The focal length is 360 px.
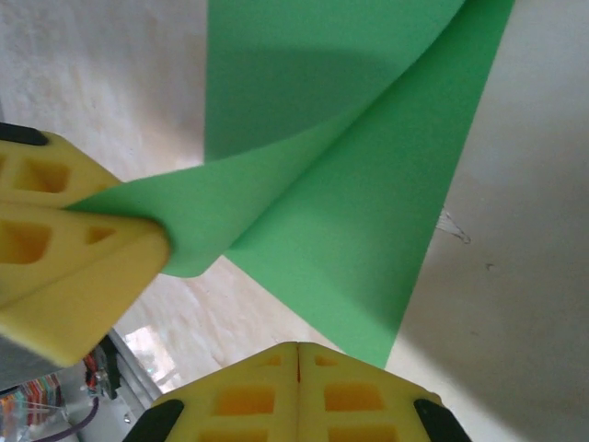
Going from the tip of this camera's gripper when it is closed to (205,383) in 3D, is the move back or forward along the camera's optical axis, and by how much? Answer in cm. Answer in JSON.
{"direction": "back", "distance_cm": 2.3}

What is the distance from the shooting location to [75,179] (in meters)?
0.087

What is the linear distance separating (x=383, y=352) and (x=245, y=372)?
0.048m

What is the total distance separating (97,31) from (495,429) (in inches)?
9.90

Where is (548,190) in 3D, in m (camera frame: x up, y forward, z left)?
(0.007, 0.067, -0.048)

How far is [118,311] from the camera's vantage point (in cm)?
9.1

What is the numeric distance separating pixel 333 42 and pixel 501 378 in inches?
3.57

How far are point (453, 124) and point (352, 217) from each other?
3.6 cm

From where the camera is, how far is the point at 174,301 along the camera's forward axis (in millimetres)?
208

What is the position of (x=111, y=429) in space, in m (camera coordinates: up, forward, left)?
(-0.245, 0.429, 0.219)

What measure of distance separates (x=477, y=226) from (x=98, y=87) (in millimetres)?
228

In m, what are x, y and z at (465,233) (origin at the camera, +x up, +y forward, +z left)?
(-0.002, 0.080, -0.038)

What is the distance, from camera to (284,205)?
12.1 cm

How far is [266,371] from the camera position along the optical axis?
0.245ft

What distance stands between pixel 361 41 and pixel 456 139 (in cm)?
3.4

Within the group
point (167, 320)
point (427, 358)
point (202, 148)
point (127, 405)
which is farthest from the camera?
point (127, 405)

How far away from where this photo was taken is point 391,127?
0.087 metres

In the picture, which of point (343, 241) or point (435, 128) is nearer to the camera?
point (435, 128)

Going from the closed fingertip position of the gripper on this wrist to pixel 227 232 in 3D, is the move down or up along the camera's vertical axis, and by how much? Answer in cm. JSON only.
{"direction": "up", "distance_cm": 3.3}

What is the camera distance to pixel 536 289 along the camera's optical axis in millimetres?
73

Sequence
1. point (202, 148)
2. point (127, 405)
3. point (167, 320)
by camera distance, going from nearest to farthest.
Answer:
point (202, 148) < point (167, 320) < point (127, 405)

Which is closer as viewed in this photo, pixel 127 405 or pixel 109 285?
pixel 109 285

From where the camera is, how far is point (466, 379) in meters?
0.088

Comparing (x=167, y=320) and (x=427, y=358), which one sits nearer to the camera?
(x=427, y=358)

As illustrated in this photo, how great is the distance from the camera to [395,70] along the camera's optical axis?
8.3 centimetres

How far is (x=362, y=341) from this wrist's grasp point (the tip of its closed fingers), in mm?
26

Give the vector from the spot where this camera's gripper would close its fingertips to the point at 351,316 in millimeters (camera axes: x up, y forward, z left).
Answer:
(7, 17, -17)
